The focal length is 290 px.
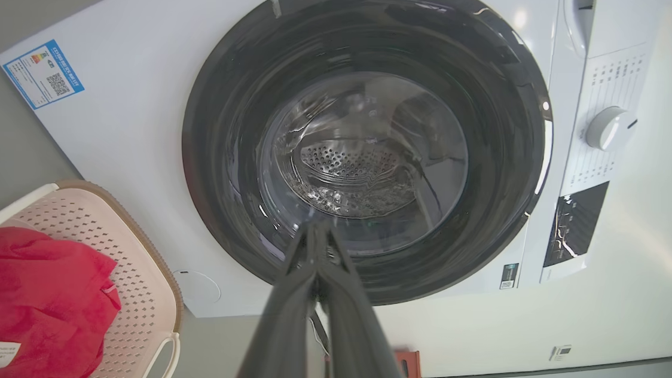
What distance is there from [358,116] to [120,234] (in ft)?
1.18

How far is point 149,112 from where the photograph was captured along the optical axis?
0.37 metres

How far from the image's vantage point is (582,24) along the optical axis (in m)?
0.31

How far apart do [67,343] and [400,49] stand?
512 mm

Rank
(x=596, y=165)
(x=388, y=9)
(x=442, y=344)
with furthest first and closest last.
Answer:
(x=442, y=344)
(x=596, y=165)
(x=388, y=9)

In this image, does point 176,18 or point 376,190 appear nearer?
point 176,18

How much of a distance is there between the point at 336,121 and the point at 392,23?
14.0 cm

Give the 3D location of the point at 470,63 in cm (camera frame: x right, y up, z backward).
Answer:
(14.4, 13.5, -31.8)

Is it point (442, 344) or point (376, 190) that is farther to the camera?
point (442, 344)

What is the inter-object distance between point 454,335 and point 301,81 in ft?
3.94

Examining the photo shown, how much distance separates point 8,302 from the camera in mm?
274

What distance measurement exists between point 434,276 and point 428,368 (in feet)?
3.66

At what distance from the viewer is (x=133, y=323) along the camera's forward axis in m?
0.41

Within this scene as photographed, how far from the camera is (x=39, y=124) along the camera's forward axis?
0.39 meters

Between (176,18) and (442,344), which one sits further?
(442,344)

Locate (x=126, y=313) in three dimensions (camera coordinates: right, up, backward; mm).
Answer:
(-316, -189, -416)

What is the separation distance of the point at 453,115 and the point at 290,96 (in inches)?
8.06

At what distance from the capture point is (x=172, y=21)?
314 millimetres

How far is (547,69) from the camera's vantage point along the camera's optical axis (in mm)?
335

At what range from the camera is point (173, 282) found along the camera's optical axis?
0.43m

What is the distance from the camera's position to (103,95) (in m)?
0.36

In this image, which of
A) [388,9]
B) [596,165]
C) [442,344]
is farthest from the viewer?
[442,344]

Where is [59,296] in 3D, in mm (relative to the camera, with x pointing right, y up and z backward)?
(-329, -129, -318)
